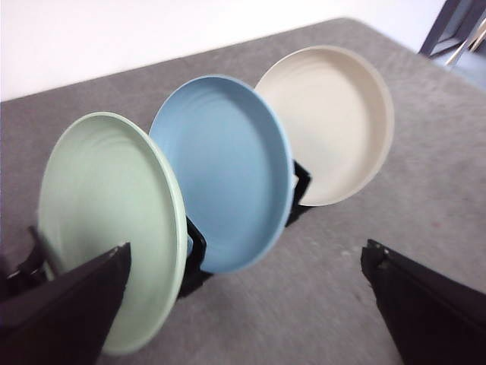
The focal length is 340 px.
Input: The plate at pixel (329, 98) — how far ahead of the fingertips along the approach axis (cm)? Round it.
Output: 36 cm
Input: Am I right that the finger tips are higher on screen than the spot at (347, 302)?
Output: yes
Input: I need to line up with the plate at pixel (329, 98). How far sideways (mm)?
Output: 109 mm right
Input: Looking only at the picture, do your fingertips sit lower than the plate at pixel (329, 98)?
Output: yes
